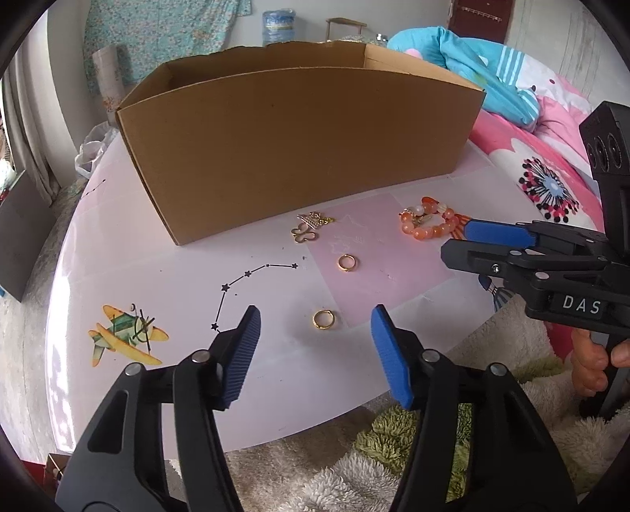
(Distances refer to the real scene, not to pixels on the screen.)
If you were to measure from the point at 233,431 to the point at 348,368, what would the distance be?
75 mm

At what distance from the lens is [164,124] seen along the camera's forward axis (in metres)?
0.092

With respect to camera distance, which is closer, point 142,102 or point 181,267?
point 142,102

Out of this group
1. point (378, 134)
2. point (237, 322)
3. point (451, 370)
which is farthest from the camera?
point (378, 134)

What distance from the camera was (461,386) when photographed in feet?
0.203

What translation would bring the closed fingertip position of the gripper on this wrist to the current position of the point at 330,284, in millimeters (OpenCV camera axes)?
(9, -13, 27)

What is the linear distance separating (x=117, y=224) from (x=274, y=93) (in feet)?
0.628

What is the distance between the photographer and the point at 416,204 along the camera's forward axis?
21.2 cm

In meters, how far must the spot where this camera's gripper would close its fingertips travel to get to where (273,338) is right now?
0.030

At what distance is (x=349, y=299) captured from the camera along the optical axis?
0.498ft

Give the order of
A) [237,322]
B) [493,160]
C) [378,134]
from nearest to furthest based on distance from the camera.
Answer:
[237,322] < [378,134] < [493,160]

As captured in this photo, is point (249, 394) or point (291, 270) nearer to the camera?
point (249, 394)

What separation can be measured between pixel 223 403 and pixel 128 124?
129 mm

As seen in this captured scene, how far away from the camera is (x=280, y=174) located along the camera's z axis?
157 mm

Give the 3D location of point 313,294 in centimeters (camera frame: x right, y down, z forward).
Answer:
(-0.2, 2.8, 15.3)

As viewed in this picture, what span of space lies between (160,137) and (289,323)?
0.129m

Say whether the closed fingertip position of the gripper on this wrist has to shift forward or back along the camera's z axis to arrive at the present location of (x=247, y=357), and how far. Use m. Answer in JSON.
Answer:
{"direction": "back", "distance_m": 0.037}

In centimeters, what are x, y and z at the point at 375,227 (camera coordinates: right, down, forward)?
(4.7, -1.8, 18.9)

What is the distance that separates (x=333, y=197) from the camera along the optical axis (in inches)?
7.92

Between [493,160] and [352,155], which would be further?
[493,160]

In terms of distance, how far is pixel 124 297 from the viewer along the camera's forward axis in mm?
135

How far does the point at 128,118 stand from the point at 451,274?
0.230m

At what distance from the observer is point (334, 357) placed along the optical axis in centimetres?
12.9

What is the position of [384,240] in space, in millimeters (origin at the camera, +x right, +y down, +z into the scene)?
(53, -8, 182)

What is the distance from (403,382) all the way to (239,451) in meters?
0.105

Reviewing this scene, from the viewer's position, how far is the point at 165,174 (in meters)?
0.117

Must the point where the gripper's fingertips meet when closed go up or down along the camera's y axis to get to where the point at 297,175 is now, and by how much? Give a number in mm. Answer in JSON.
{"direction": "up", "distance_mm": 88}
